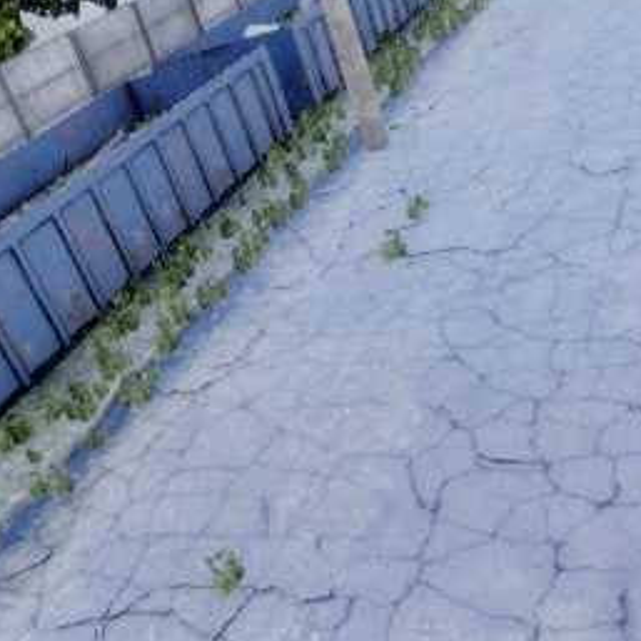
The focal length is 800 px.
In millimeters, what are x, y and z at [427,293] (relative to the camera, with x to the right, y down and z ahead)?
(1403, -386, 10774)

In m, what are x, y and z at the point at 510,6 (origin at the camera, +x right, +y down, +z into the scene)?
(5.48, -9.22, 23.39)

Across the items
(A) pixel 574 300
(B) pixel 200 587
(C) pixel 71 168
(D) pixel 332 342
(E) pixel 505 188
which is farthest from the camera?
(C) pixel 71 168

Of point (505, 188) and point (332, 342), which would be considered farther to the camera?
point (505, 188)

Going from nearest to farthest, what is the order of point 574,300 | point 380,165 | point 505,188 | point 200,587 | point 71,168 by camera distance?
point 200,587 → point 574,300 → point 505,188 → point 380,165 → point 71,168

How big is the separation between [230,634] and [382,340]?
433 cm

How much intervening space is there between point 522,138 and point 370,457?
8.25 meters

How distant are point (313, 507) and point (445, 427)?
159 centimetres

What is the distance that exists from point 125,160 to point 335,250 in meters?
4.15

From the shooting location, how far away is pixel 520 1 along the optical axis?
2353cm

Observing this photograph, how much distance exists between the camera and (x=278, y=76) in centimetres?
1832

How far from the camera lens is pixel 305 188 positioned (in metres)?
15.0

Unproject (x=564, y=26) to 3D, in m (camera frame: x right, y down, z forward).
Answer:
(5.93, -7.24, 19.69)

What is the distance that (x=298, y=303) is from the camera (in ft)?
38.4

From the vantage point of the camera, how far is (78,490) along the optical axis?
9.39 meters

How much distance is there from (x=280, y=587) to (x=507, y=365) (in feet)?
11.5

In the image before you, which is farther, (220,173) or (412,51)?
(412,51)

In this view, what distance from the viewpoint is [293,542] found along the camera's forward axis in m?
7.55

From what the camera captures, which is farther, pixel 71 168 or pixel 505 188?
pixel 71 168

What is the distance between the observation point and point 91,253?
13.0 meters

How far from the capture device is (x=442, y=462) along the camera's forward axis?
7915 millimetres

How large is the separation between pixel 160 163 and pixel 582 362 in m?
9.01

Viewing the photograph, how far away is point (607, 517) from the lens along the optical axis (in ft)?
22.2
